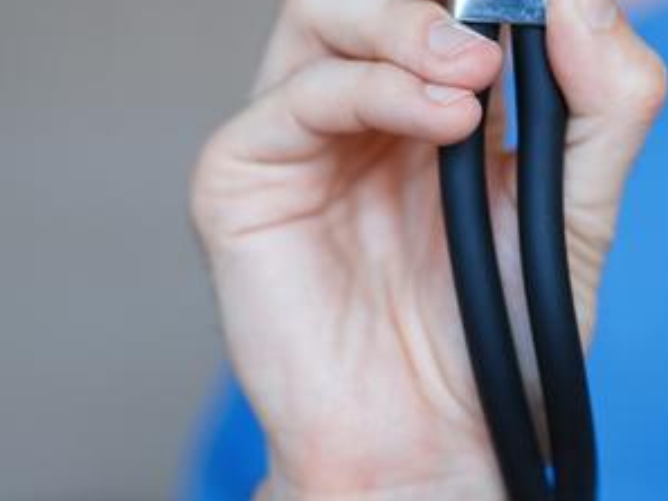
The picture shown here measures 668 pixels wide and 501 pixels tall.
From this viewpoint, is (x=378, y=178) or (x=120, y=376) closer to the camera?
(x=378, y=178)

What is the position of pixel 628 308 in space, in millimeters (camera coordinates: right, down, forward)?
(116, 23, 647)

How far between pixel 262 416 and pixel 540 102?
147 millimetres

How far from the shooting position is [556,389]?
0.35 m

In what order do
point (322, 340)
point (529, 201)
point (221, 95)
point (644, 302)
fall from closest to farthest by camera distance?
point (529, 201)
point (322, 340)
point (644, 302)
point (221, 95)

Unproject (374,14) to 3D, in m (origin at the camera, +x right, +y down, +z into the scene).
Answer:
(0.01, -0.05, 0.38)

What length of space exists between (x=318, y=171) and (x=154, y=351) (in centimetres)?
139

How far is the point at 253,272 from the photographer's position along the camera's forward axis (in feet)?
1.46

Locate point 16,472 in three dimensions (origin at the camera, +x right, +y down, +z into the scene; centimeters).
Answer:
(-35, 24, 185)

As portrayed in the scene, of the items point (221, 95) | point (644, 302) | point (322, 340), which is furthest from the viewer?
point (221, 95)

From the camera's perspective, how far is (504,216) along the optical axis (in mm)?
384

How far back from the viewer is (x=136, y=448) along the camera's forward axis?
1832mm

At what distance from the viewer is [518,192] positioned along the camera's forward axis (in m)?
0.35

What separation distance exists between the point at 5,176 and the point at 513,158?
58.9 inches

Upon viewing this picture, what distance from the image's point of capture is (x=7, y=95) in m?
1.80

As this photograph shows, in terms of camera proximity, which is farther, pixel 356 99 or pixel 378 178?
pixel 378 178

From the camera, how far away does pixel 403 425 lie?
441 millimetres

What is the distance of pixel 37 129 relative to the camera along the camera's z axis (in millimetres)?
1802

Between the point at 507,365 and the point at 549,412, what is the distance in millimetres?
14

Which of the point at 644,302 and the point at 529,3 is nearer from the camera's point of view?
the point at 529,3

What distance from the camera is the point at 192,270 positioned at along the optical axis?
178 centimetres

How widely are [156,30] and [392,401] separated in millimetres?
1361

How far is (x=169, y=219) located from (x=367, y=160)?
1.36 meters
